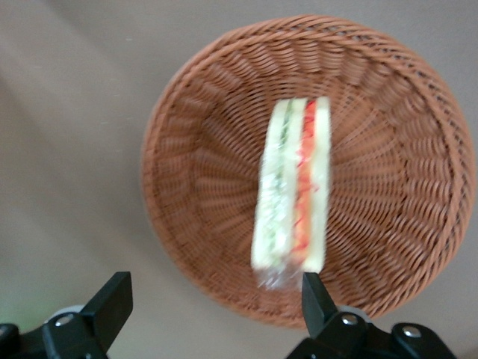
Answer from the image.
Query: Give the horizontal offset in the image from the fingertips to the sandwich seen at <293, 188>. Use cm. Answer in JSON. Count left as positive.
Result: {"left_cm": -5.1}
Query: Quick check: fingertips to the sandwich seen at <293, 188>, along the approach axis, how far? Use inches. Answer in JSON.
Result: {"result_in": 2.3}
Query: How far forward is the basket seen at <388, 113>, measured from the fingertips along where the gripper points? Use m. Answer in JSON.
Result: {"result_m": 0.113}
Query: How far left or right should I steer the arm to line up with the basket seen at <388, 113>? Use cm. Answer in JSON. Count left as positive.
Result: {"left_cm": -14.6}
